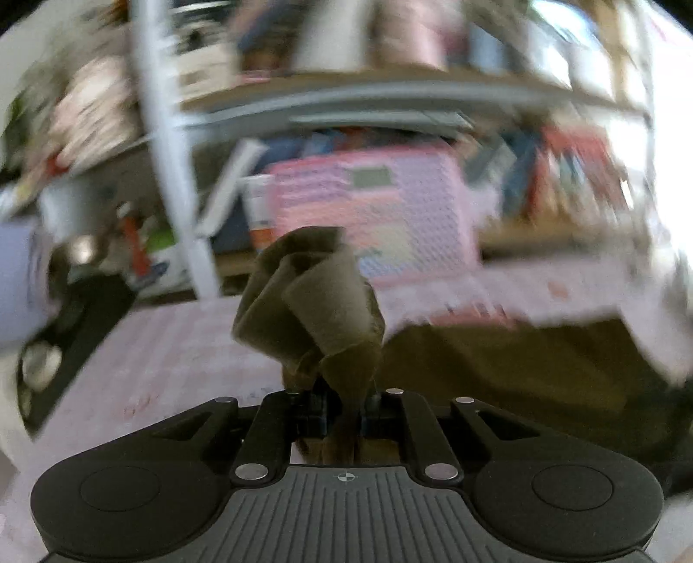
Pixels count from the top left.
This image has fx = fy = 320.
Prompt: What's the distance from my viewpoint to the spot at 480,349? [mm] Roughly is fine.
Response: 284 mm

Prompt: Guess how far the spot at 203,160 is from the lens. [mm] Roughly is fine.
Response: 527 mm

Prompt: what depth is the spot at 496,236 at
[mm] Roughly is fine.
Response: 521 mm

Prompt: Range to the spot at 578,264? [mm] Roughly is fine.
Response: 479 mm

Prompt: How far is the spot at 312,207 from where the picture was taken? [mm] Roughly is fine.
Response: 469 mm

